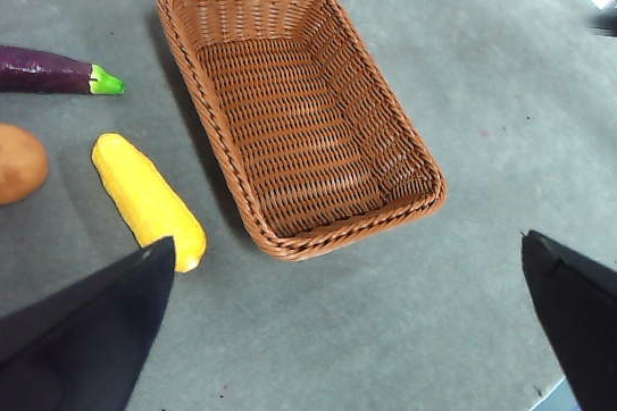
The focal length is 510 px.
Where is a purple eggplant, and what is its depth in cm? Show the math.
Location: (35, 69)
Edge pixels: (51, 52), (51, 93)
Size in pixels = 93 − 52 = 41 px
Actual size ≈ 3.5 cm
Distance from the camera = focal length × actual size / size in pixels = 510 × 3.5 / 41 = 43.5 cm
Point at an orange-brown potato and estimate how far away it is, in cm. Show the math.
Location: (7, 166)
Edge pixels: (13, 126), (13, 201)
Size in pixels = 201 − 126 = 75 px
Actual size ≈ 5.4 cm
Distance from the camera = focal length × actual size / size in pixels = 510 × 5.4 / 75 = 36.7 cm
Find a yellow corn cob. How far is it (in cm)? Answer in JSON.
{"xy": [147, 200], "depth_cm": 39.0}
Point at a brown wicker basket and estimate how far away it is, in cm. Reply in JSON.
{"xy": [298, 100], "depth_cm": 54.8}
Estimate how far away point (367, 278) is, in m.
0.46
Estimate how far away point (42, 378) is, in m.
0.08
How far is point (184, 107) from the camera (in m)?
0.50
